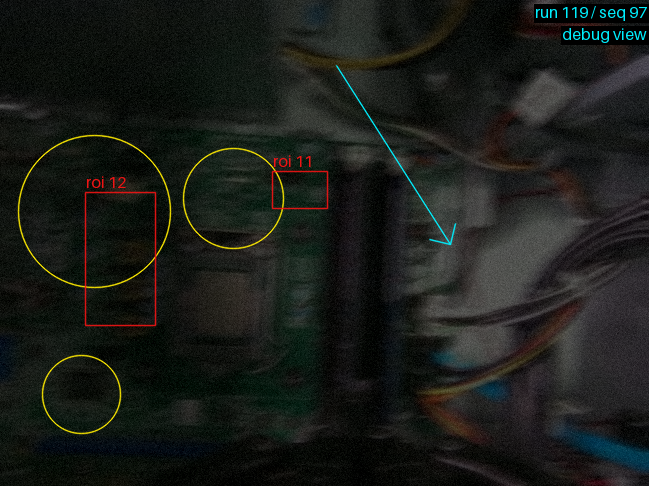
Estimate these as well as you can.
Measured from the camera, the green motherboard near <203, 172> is 20.5 centimeters away.
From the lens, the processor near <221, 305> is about 19.9 centimeters away.
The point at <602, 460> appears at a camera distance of 18.3 centimeters.
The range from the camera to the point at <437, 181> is 21.2 centimeters.
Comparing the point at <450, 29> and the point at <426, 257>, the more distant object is the point at <426, 257>.
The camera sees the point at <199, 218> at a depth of 20.5 centimeters.
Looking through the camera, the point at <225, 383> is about 20.5 centimeters away.
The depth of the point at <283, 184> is 20.8 centimeters.
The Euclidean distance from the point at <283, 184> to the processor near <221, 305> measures 6.9 centimeters.
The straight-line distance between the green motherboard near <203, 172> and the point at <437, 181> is 12.1 centimeters.
